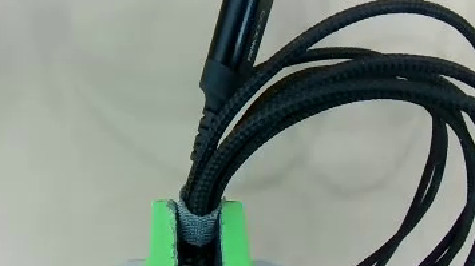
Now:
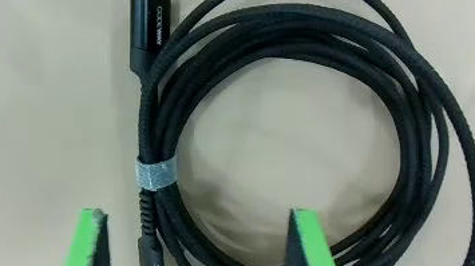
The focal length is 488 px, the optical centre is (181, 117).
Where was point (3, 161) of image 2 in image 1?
[39, 95]
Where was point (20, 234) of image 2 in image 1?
[52, 165]
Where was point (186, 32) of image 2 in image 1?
moved
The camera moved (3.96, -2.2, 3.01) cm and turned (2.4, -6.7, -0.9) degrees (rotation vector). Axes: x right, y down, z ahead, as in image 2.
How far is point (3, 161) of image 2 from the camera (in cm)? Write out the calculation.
In image 1: (39, 95)
Lens distortion: too large to triangulate
Estimated depth ≈ 21.8 cm
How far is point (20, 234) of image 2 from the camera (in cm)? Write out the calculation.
In image 1: (52, 165)
Lens distortion: too large to triangulate
Estimated depth ≈ 22.5 cm
